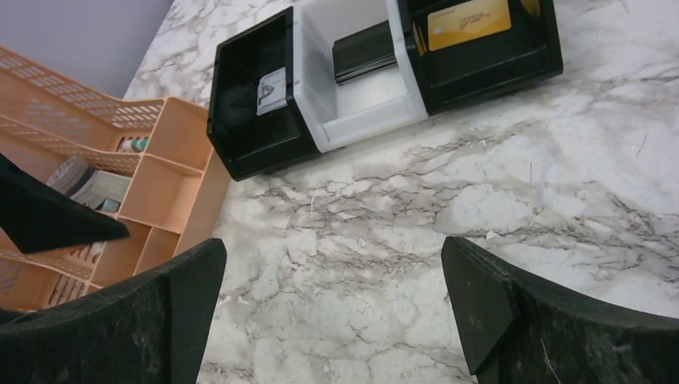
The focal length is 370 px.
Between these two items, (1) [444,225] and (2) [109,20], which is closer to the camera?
(1) [444,225]

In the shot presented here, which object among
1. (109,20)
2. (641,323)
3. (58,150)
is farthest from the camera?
(109,20)

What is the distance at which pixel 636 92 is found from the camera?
0.982 ft

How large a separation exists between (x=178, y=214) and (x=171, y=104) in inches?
5.67

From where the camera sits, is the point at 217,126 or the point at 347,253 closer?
the point at 347,253

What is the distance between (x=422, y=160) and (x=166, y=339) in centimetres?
31.1

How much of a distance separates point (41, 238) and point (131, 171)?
306 mm

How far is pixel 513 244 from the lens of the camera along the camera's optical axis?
30.3cm

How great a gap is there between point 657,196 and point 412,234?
0.627ft

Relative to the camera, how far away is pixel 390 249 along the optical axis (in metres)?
0.355

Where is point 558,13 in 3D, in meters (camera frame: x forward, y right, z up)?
(0.360, 0.217, 0.178)

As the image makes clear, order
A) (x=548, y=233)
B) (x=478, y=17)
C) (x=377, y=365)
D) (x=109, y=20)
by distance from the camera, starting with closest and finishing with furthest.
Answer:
(x=548, y=233) < (x=377, y=365) < (x=478, y=17) < (x=109, y=20)

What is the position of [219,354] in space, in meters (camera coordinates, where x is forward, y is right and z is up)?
(0.407, -0.132, -0.179)

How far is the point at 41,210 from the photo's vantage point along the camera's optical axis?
25.5 cm

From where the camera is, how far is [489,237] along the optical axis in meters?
0.314

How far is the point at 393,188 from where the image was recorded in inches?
14.88

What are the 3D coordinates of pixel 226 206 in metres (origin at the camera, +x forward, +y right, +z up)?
(0.485, -0.146, -0.020)

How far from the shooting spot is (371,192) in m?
0.388

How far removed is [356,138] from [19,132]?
1.552 ft

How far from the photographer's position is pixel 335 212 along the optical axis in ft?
1.315

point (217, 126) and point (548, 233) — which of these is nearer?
point (548, 233)

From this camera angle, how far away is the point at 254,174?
17.42 inches

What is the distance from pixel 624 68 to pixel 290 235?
1.167 ft
